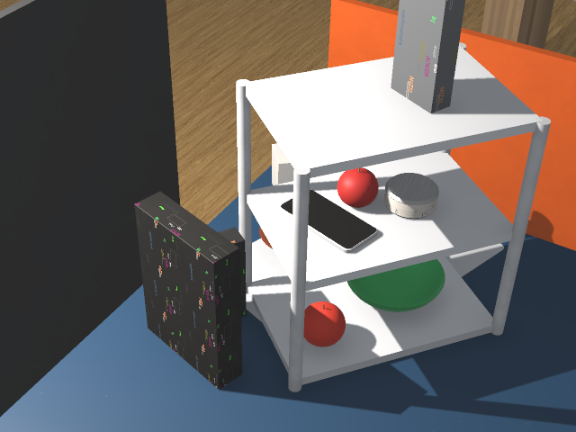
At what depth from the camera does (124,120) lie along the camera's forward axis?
195.2 centimetres

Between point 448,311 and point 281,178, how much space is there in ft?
1.439

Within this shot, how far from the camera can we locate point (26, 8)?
1590mm

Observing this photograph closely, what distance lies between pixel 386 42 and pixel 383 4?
269.5 cm

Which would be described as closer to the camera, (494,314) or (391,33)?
(494,314)

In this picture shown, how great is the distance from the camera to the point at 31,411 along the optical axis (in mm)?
1399

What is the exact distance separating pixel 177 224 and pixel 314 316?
277 millimetres

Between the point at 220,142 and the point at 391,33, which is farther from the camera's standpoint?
the point at 220,142

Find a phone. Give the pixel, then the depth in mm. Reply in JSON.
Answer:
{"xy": [334, 223], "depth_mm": 1413}

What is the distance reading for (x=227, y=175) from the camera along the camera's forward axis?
11.018 ft

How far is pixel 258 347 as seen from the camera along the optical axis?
151.3cm

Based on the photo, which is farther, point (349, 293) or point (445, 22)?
point (349, 293)

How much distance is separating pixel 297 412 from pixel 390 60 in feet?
1.855

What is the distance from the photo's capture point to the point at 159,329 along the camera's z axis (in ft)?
4.954

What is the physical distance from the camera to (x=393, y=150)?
4.029ft

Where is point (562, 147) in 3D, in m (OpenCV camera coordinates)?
(0.555, -0.140, 1.850)

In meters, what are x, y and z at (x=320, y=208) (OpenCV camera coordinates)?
(0.052, -0.012, 1.443)

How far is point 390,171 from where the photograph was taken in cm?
154.1

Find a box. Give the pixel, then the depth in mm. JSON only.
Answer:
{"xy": [191, 288], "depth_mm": 1360}
